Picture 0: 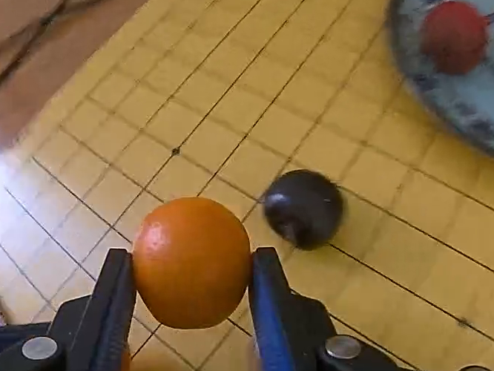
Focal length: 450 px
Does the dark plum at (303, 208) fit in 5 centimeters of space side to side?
Yes.
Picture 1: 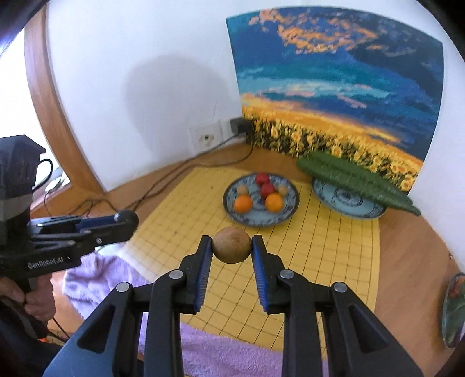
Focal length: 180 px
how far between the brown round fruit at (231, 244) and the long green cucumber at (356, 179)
The actual distance between the brown round fruit at (231, 244) and the long green cucumber at (356, 179) is close to 30.6 centimeters.
